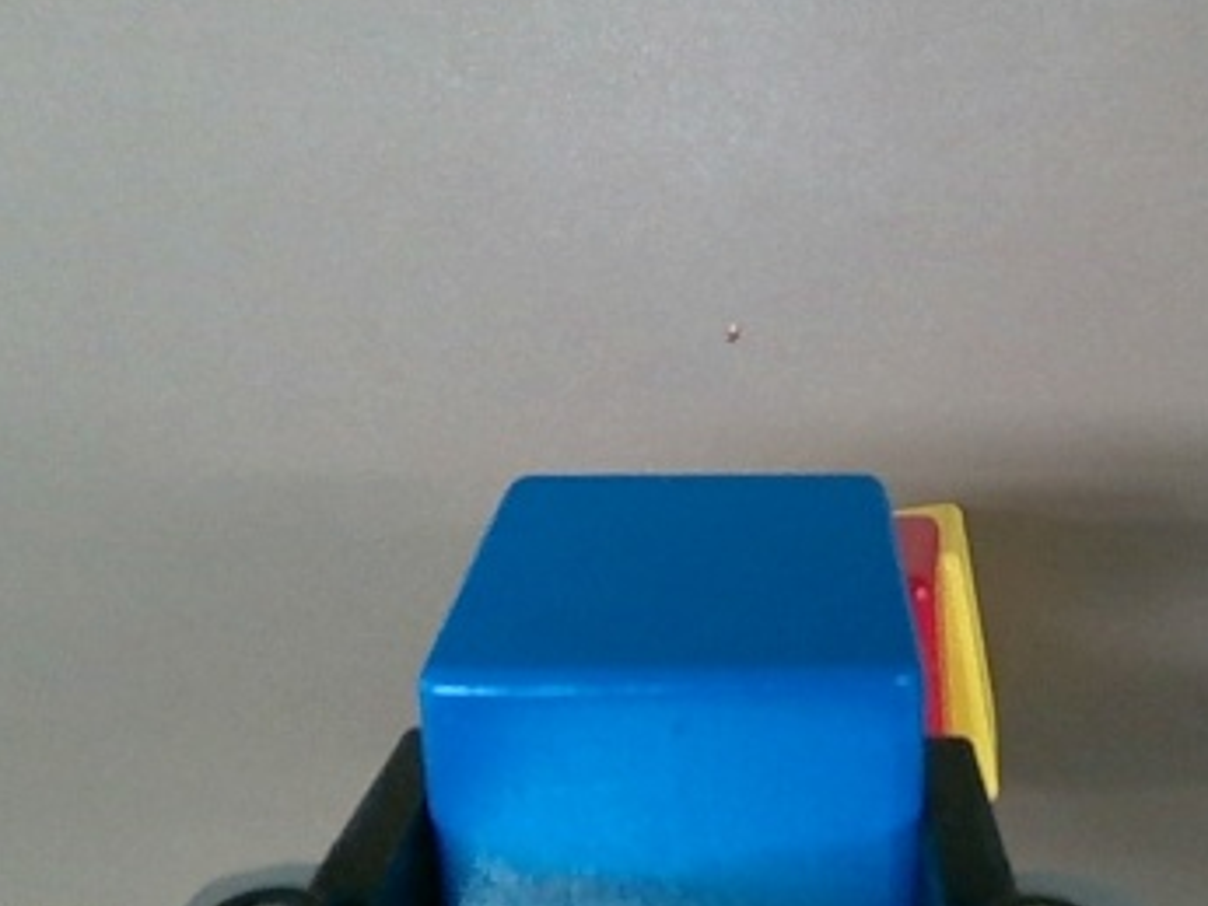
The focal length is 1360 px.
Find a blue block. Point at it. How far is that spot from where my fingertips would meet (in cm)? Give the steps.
Where the fingertips would meet: at (697, 813), depth ~ 16.4 cm
Blue block: at (674, 683), depth ~ 13.0 cm
Ahead = object depth - fingertip depth = 13.0 - 16.4 = -3.4 cm
Right of the fingertips ~ 0.0 cm
Down from the fingertips ~ -2.5 cm
Total distance = sqrt(ahead**2 + right**2 + down**2) = sqrt((-3.4)**2 + 0.0**2 + (-2.5)**2) = 4.2 cm
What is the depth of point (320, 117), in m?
0.314
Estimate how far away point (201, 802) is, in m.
0.329
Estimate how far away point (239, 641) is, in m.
0.325
